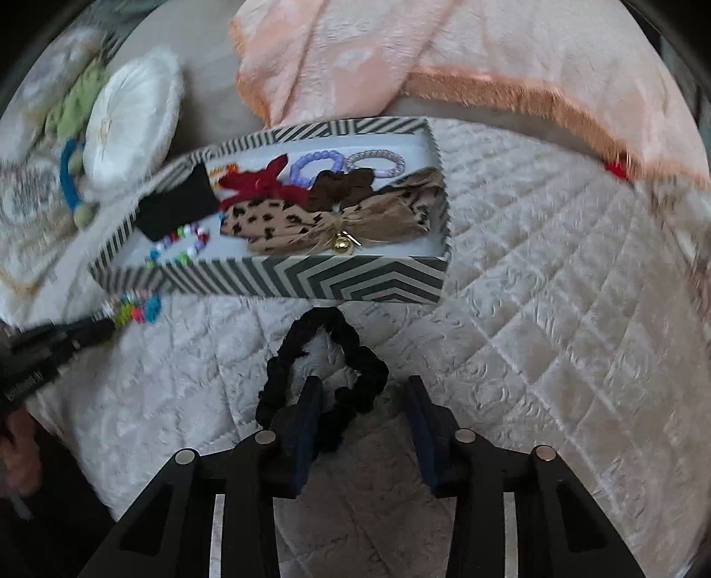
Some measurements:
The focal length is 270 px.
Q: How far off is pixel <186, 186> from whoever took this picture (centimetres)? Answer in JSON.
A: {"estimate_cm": 20.2}
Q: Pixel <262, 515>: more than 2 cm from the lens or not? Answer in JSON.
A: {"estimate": true}
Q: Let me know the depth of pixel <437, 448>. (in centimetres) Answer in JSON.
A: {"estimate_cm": 7.3}
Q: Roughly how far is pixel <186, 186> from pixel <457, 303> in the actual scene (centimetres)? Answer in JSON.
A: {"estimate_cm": 25.4}
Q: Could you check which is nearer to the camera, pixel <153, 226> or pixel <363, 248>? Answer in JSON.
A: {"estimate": "pixel <363, 248>"}
